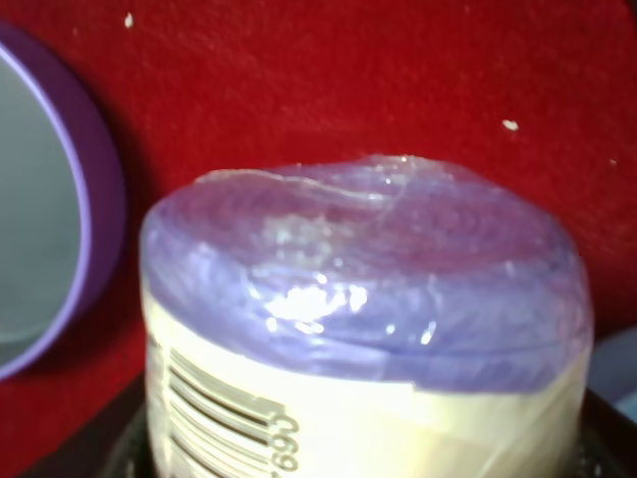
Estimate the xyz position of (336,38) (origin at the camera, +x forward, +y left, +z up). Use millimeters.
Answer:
(219, -6, 71)

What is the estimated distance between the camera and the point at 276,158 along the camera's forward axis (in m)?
0.233

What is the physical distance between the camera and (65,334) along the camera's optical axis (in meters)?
0.267

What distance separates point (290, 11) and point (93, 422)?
16.1cm

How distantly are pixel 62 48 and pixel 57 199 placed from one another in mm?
57

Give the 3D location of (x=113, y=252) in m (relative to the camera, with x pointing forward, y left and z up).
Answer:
(0.242, 0.079, -0.005)

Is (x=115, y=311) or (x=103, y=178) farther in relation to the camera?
(x=115, y=311)

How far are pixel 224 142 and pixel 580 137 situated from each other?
0.128 m

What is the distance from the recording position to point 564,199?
0.742 ft

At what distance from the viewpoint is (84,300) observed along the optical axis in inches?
8.93

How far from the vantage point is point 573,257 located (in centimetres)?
22.4

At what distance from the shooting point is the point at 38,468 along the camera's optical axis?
0.087m

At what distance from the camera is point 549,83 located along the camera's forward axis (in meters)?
0.216

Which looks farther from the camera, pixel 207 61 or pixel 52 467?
pixel 207 61

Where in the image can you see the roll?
(359, 301)

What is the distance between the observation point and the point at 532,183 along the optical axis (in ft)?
0.740

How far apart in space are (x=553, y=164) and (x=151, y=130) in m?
0.149

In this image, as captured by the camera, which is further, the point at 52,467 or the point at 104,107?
the point at 104,107
